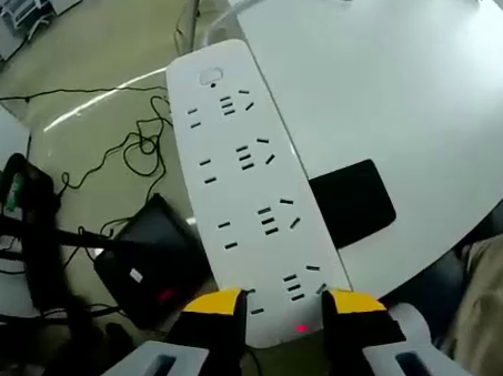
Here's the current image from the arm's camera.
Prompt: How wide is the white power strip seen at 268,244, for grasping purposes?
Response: approx. 7.1 cm

